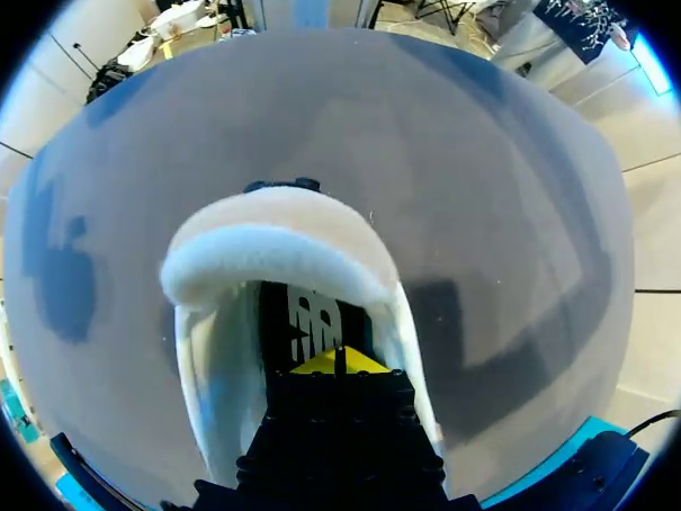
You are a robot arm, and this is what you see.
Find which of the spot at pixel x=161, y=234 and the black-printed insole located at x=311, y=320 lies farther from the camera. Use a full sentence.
Out of the spot at pixel x=161, y=234 and the black-printed insole located at x=311, y=320, the one further from the camera is the spot at pixel x=161, y=234.

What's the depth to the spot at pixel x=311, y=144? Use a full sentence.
The spot at pixel x=311, y=144 is at a depth of 0.159 meters.

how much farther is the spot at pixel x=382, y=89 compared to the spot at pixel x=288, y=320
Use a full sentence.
The front-to-back separation from the spot at pixel x=288, y=320 back to the spot at pixel x=382, y=89 is 0.055 meters.

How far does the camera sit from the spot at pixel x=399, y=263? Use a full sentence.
Looking through the camera, the spot at pixel x=399, y=263 is about 0.160 meters away.

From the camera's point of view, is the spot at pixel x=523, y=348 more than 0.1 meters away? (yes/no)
Yes.

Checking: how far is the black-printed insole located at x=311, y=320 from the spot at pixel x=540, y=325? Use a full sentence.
A string stretched from the black-printed insole located at x=311, y=320 to the spot at pixel x=540, y=325 would measure 0.233 meters.

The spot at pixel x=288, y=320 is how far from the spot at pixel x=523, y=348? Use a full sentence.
The distance separating the spot at pixel x=523, y=348 and the spot at pixel x=288, y=320 is roughly 0.221 meters.

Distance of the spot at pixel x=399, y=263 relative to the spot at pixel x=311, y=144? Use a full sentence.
Between the spot at pixel x=311, y=144 and the spot at pixel x=399, y=263, the distance is 0.106 meters.

